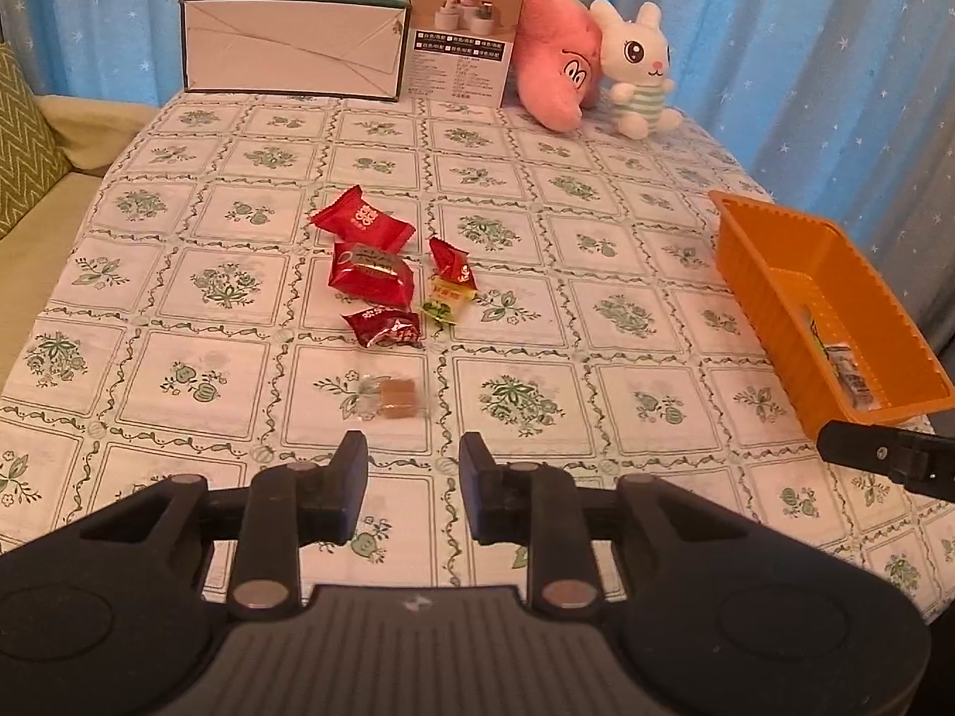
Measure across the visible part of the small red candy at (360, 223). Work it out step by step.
True span: about 6.4 cm
Endpoints: (332, 202), (398, 251)
Span in pixels = sqrt((398 - 332)^2 + (251 - 202)^2) = 82 px
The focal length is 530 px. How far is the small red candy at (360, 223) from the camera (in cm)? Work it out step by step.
Depth = focal length * true span / span in pixels = 530 * 6.4 / 82 = 41.4 cm
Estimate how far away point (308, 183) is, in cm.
46.4
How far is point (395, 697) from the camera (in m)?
0.044
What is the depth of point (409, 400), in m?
0.309
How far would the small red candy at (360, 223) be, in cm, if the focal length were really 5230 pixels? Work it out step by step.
Depth = focal length * true span / span in pixels = 5230 * 6.4 / 82 = 408.2 cm
